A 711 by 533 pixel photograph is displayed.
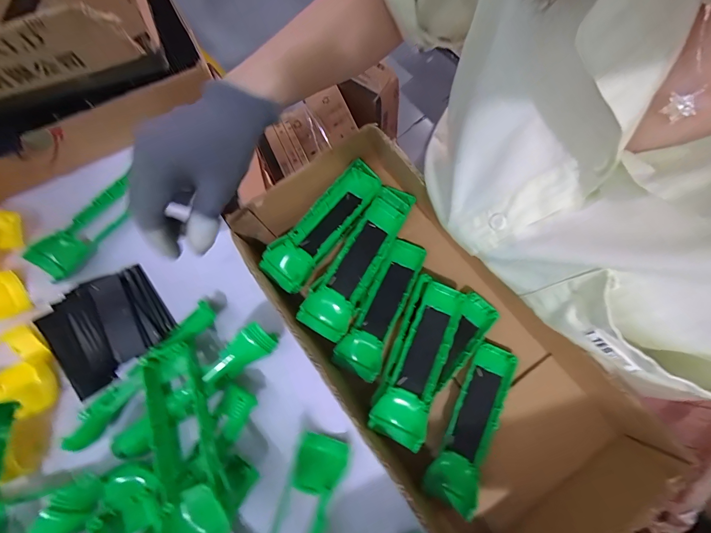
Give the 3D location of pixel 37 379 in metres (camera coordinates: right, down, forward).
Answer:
(-0.309, 0.110, 0.318)

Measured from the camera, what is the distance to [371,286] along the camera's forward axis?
381 millimetres

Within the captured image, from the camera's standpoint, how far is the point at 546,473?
329 millimetres

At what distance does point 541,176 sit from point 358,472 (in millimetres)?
302

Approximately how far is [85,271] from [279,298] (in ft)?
0.71

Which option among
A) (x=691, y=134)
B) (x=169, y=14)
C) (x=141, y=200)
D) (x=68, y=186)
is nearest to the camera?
(x=691, y=134)

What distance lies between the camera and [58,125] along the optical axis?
0.34 meters

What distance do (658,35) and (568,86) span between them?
0.164ft

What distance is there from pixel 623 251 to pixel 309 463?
0.30 m

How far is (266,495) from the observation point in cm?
31.6

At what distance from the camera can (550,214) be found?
20.8 centimetres

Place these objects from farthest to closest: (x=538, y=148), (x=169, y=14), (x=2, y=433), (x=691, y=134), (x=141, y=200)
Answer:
1. (x=169, y=14)
2. (x=2, y=433)
3. (x=141, y=200)
4. (x=538, y=148)
5. (x=691, y=134)

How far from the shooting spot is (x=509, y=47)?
7.64 inches

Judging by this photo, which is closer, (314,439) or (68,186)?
(314,439)

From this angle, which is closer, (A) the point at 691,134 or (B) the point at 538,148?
(A) the point at 691,134

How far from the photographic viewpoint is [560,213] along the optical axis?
205 millimetres

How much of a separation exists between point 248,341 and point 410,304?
6.86 inches

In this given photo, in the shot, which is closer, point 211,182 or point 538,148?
point 538,148

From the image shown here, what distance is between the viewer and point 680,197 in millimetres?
138

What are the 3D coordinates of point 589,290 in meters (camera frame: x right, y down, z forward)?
(0.143, 0.014, 0.200)

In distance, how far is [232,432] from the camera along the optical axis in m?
0.30

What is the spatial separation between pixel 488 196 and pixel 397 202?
0.560ft

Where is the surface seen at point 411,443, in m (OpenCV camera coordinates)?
(0.052, 0.167, 0.308)
